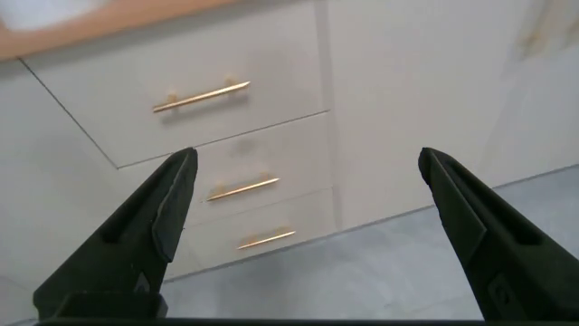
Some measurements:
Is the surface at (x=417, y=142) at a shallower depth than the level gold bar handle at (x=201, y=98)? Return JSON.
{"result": false}
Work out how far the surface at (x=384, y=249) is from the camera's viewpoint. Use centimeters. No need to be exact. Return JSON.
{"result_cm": 90}
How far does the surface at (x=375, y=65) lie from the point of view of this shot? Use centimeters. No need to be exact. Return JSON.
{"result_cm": 53}
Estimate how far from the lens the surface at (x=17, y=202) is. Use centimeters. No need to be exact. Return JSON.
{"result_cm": 53}
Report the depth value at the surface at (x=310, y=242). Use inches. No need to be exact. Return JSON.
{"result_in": 37}
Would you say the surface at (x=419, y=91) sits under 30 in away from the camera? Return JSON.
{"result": true}
